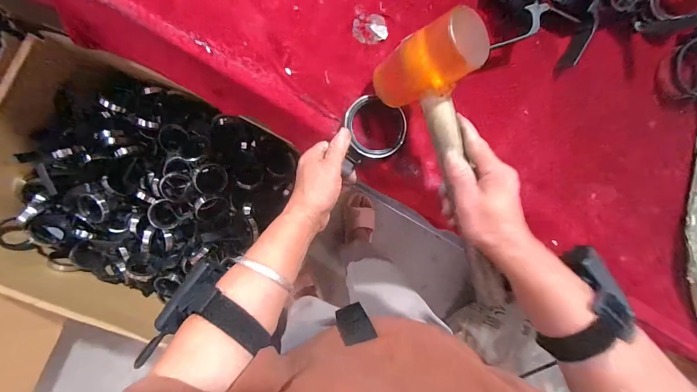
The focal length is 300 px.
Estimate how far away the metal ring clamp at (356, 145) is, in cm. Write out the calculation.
Opposite edges: (401, 109), (344, 175)
Actual span ≈ 9.9 cm
Span in pixels = √((401 − 344)² + (175 − 109)²) = 87 px
Depth = focal length × actual span ÷ span in pixels = 300 × 9.9 ÷ 87 = 34.1 cm
